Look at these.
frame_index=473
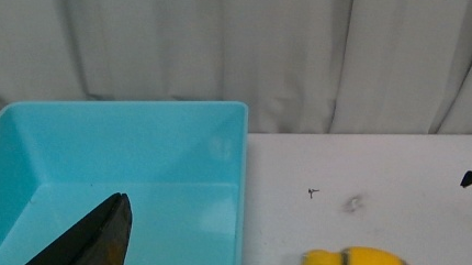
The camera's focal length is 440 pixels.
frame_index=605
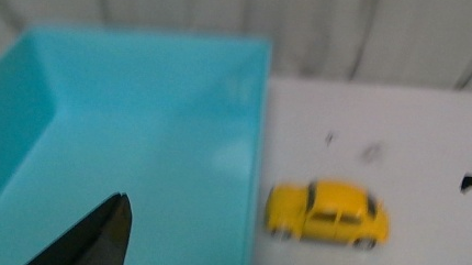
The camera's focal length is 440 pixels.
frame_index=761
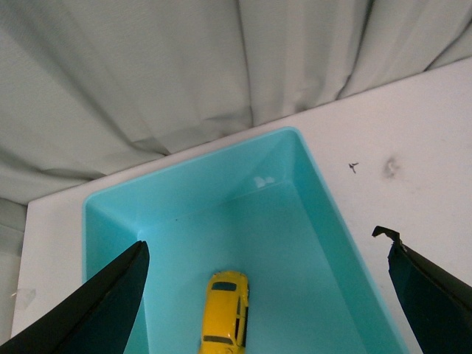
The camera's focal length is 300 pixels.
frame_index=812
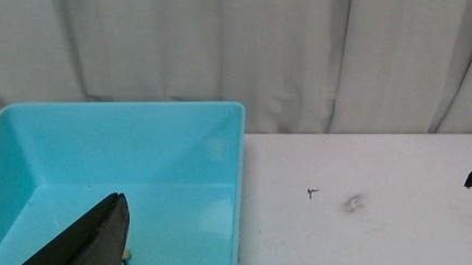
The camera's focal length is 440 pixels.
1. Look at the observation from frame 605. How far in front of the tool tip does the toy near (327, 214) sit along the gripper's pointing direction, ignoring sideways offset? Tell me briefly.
Roughly 18.5 centimetres.
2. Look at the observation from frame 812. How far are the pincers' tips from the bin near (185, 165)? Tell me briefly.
About 38.6 centimetres from the bin near (185, 165).
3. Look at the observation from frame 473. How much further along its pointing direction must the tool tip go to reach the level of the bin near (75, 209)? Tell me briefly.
Around 26.0 centimetres to go.
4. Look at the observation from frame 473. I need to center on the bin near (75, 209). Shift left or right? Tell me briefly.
Left!
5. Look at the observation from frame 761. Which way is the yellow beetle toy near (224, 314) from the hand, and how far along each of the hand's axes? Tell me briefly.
2.0 centimetres to the left, 18.9 centimetres down and 10.8 centimetres forward.
